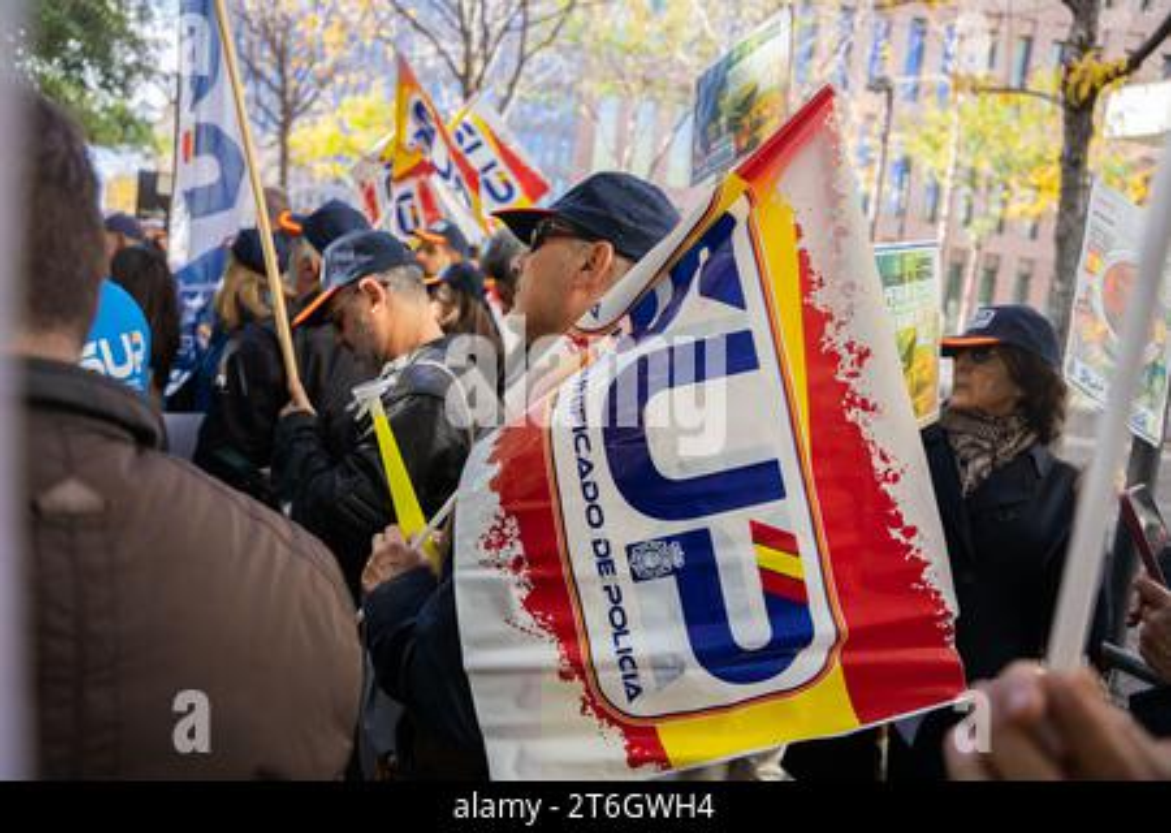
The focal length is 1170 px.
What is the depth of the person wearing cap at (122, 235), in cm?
723.8
